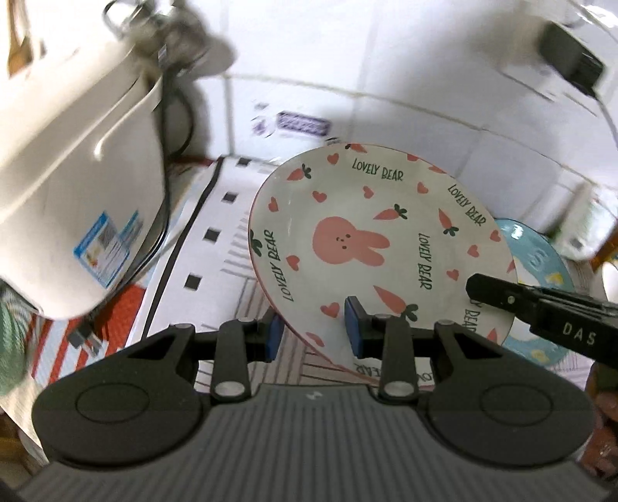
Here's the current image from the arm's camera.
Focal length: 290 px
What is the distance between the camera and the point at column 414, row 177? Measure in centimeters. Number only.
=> 21.9
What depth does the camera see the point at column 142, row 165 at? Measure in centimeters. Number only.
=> 22.2
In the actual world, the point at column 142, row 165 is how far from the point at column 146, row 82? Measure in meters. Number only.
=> 0.076
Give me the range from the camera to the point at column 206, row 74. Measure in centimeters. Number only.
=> 27.0
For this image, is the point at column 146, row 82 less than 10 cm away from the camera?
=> Nope.
